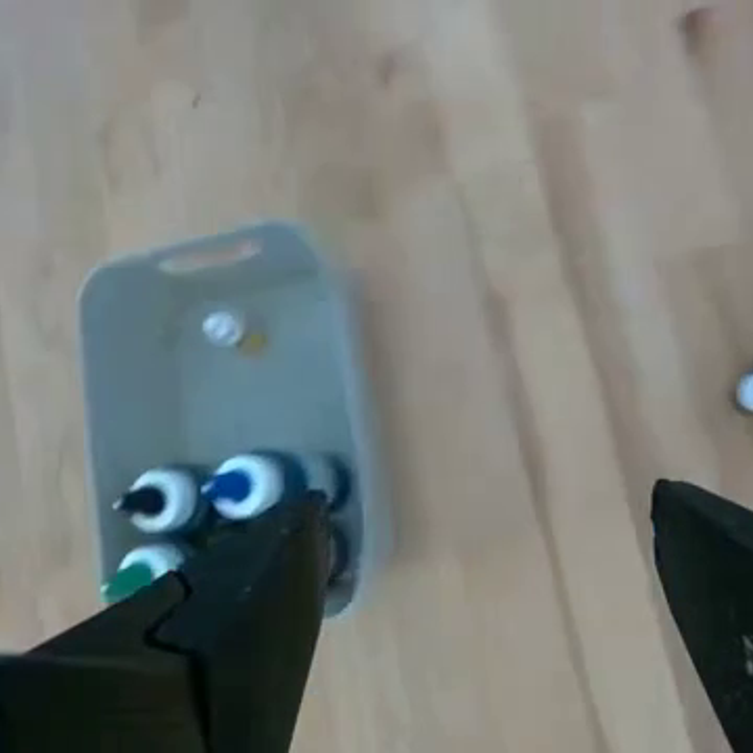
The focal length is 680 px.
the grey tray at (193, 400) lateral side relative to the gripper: Left
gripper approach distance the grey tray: 29cm
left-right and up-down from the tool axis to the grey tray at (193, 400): 15cm left; 10cm down
